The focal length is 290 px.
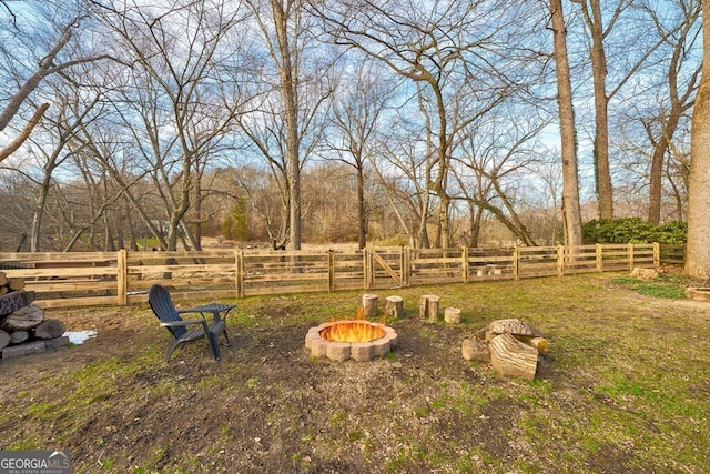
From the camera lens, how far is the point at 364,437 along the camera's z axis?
7.29 feet

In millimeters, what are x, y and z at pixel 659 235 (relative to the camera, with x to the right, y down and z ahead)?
(12733, -46, 11953)

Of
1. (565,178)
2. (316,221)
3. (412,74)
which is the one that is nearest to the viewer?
(412,74)

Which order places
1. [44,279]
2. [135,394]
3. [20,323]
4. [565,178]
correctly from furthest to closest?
[565,178] > [44,279] > [20,323] > [135,394]

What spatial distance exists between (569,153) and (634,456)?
37.4 feet

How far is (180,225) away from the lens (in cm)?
1227

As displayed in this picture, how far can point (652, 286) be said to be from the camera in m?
7.83

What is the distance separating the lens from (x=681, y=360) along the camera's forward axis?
3539 mm

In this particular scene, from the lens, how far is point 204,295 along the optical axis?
6.95 metres

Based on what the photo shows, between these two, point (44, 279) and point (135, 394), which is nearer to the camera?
point (135, 394)

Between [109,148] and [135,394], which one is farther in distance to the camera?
[109,148]

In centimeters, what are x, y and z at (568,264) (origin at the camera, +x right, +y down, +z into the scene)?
(768, 100, 1028)

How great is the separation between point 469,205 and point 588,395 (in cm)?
1754

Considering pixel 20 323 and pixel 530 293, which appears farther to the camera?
pixel 530 293

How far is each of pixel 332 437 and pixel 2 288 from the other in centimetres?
493

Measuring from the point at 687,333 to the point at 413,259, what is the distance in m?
5.75

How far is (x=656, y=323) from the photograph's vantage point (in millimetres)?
4977

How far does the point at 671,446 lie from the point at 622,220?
14.6 m

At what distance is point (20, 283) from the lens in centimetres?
410

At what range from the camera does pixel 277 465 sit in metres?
1.94

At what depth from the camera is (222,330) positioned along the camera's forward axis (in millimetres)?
4062

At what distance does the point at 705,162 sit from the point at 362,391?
1243cm

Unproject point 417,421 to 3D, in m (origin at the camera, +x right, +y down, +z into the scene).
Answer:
(0.53, 1.56, 2.42)
